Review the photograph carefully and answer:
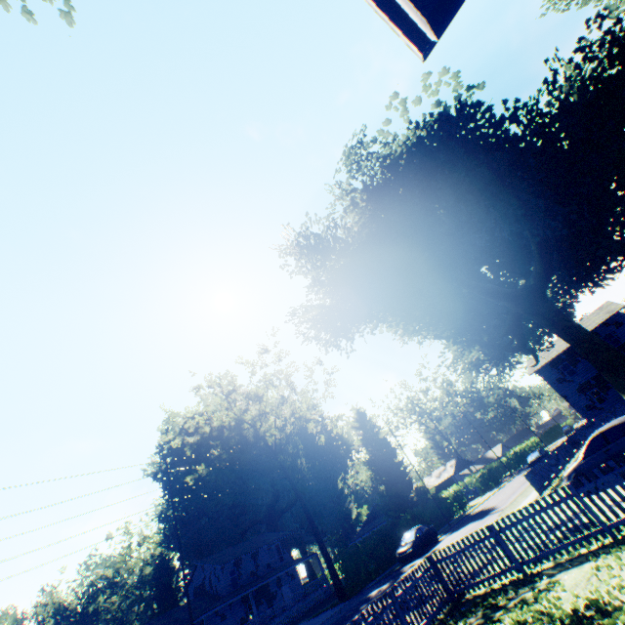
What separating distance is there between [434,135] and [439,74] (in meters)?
7.83

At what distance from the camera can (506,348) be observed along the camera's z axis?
98.8 feet

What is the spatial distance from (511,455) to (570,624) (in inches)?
2661

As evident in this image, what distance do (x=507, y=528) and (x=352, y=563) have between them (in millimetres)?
21930

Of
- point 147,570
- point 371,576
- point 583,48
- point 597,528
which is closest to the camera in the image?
point 597,528

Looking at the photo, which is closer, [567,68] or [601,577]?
[601,577]

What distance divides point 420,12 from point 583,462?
16930mm

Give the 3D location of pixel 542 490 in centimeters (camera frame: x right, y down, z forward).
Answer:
(1374, 1065, 1867)

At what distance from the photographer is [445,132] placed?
18016 mm

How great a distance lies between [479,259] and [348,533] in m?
65.4

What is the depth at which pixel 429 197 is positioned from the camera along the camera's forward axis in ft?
68.2

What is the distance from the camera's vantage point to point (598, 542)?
25.6ft

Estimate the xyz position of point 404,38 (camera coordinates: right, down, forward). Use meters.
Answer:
(0.56, -1.68, 1.91)

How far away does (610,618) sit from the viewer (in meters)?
4.75

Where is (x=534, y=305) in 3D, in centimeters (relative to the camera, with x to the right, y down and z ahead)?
(1662, -55, 2338)

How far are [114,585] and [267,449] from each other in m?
60.8

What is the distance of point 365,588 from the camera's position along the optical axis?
23875mm

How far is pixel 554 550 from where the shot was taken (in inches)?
321

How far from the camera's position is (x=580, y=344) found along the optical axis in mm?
21906

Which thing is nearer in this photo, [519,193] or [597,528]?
[597,528]

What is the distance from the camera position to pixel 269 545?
42250mm

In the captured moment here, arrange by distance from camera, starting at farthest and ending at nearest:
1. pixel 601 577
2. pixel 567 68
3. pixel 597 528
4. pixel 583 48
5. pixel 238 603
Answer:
pixel 238 603 > pixel 567 68 > pixel 583 48 > pixel 597 528 > pixel 601 577

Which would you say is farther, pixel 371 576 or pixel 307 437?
pixel 307 437
